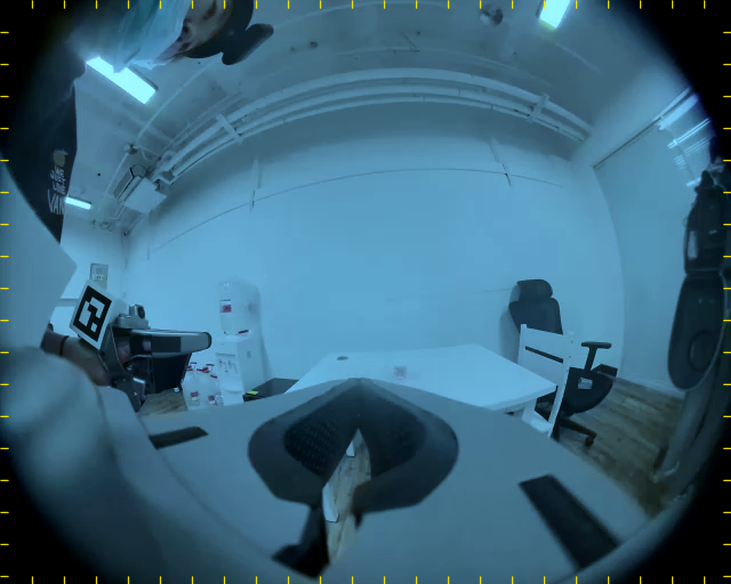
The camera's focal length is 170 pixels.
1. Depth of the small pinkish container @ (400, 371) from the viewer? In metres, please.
0.699
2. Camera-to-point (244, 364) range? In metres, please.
1.128
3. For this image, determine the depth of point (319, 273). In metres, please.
1.325
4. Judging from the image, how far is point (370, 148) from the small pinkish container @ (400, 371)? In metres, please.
1.812
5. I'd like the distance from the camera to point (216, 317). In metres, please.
1.449
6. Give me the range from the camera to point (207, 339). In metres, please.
0.189
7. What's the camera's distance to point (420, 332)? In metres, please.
1.209
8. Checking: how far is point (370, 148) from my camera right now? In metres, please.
1.343
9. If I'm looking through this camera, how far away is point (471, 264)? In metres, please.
1.189
